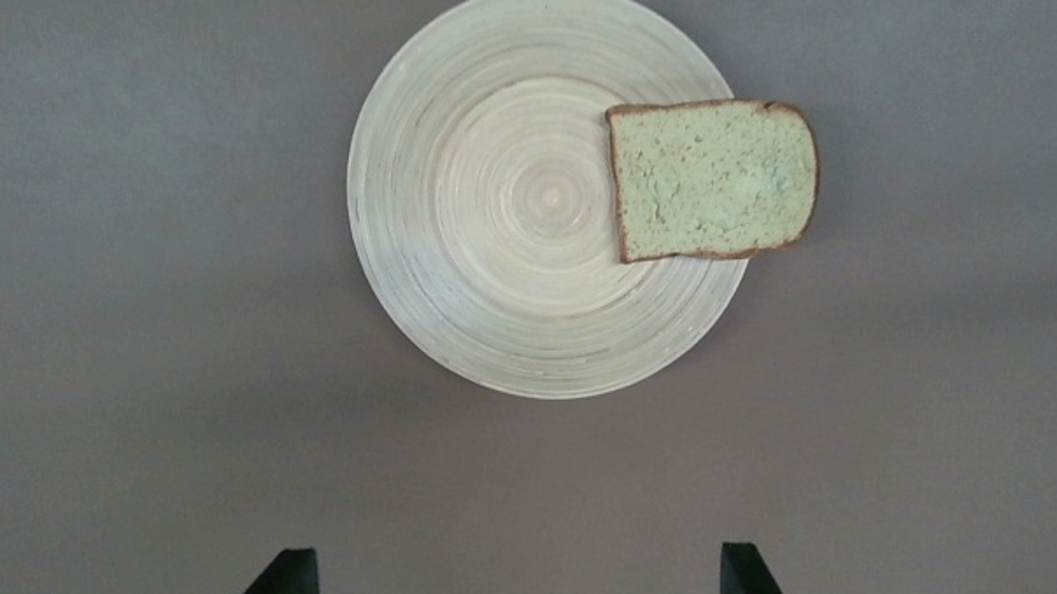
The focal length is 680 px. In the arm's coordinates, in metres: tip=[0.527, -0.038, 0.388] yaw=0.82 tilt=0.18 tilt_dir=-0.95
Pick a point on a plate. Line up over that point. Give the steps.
Plate: at (475, 188)
Spot straight below the gripper: (570, 253)
Gap right in the picture ≈ -0.073 m
Gap up in the picture ≈ 0.051 m
Picture right, in the arm's axes = (cos(yaw), sin(yaw)) = (cos(0.82), sin(0.82)) = (0.682, 0.731)
Picture up, in the arm's axes = (-sin(yaw), cos(yaw)) = (-0.731, 0.682)
Move = gap right * picture right + gap up * picture up = -0.073 * (0.682, 0.731) + 0.051 * (-0.731, 0.682) = (-0.087, -0.019) m
Goal = tip + move = (0.527, -0.038) + (-0.087, -0.019) = (0.440, -0.057) m
Length of the move = sqrt((-0.087)^2 + (-0.019)^2) = 0.089 m
Already lined up (within 0.02 m)? 0.089 >= 0.02, so no
